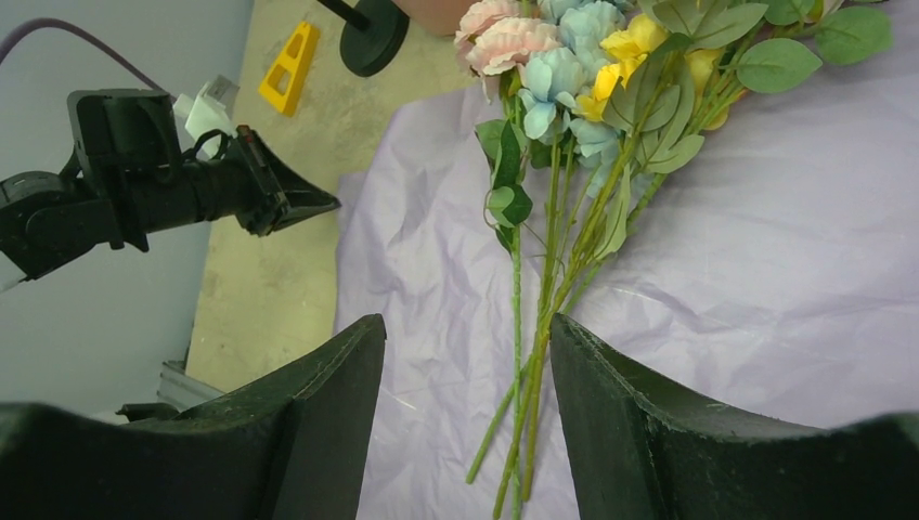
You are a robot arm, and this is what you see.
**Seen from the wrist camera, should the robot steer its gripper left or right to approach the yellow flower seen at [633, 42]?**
Right.

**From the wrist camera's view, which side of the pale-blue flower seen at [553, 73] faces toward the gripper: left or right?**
Left.

